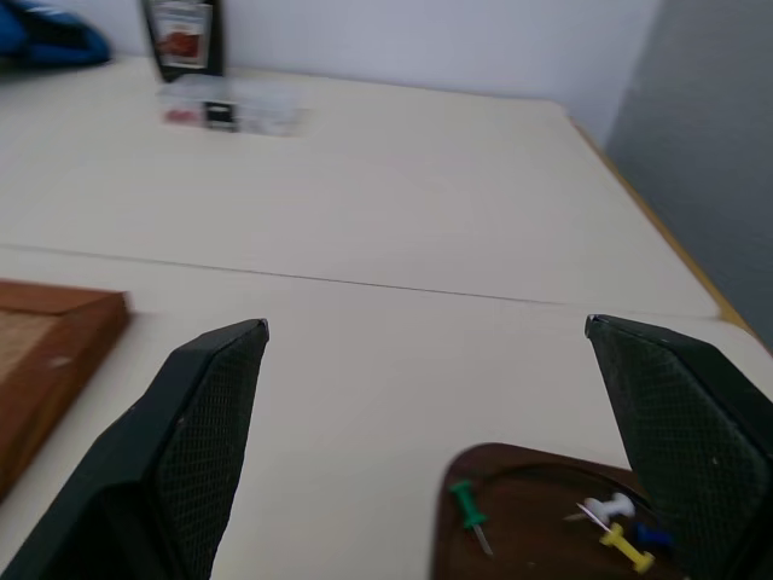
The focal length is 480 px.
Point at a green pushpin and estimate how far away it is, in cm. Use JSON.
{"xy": [463, 489], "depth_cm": 19.9}
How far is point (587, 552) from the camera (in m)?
0.185
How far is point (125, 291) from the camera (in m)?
0.258
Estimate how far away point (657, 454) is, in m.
0.077
